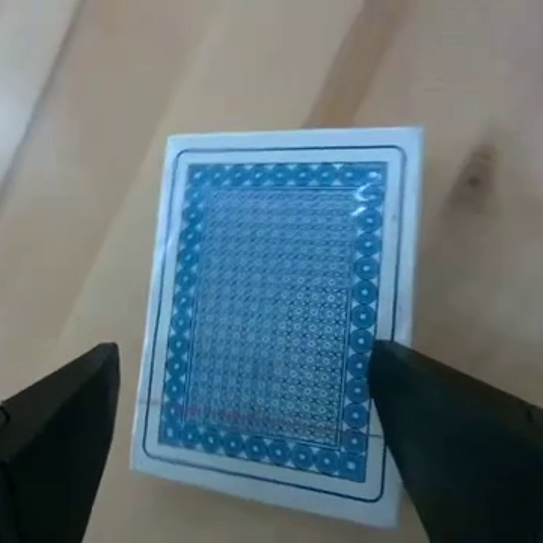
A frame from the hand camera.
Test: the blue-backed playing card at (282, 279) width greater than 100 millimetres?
no
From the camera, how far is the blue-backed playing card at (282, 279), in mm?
~114 millimetres
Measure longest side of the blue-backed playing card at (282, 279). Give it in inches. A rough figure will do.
~3 inches
